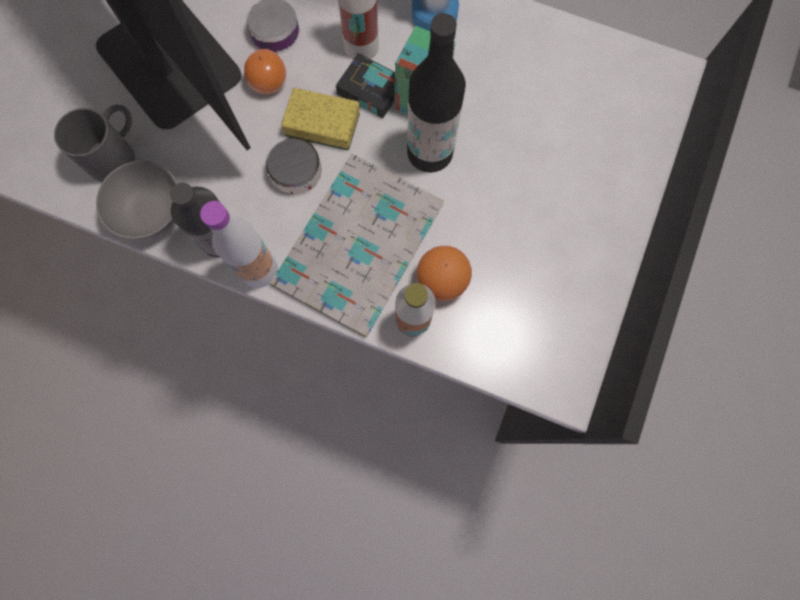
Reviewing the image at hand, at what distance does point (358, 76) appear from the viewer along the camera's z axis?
96.5 cm

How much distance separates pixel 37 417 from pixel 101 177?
106.3 cm

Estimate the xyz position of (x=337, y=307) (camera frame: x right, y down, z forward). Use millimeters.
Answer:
(-94, 11, 887)

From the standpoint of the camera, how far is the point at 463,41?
1013 mm

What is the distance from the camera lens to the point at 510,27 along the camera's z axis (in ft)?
3.35

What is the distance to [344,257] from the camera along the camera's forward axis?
906 millimetres

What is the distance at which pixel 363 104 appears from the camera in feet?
3.18

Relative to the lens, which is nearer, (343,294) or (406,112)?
(343,294)

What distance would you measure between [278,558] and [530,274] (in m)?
1.12

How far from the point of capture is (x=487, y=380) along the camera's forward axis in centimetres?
87.6

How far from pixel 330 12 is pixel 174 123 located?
0.33 m

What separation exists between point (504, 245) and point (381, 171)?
0.23 meters

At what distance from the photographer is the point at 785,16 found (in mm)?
1985

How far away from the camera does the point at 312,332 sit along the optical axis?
172.7cm

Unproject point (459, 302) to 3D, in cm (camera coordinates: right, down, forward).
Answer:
(9.1, 0.4, 90.4)

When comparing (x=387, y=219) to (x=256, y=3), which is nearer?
(x=387, y=219)

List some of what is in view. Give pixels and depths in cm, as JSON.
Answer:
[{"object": "sponge", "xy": [320, 118], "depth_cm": 93.9}, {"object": "bowl", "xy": [136, 200], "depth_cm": 93.8}]
